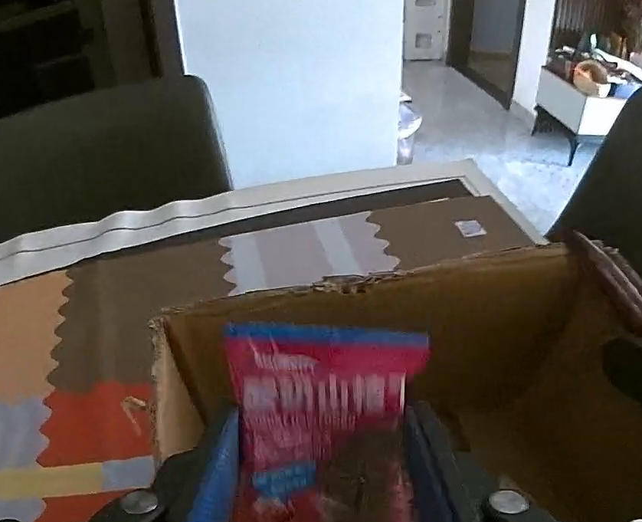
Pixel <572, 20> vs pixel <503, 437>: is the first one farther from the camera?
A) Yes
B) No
A
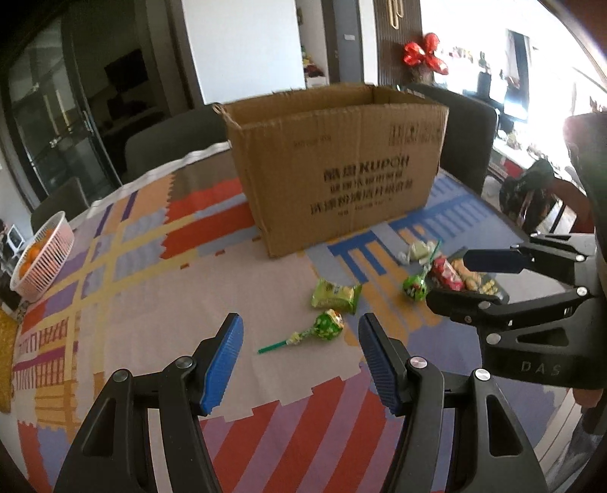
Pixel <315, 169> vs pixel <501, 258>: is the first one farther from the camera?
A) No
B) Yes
B
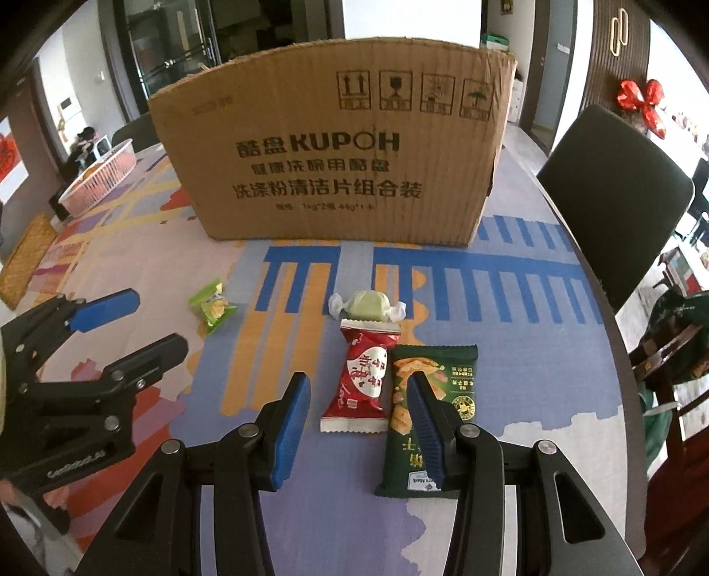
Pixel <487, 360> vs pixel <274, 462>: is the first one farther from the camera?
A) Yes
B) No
A
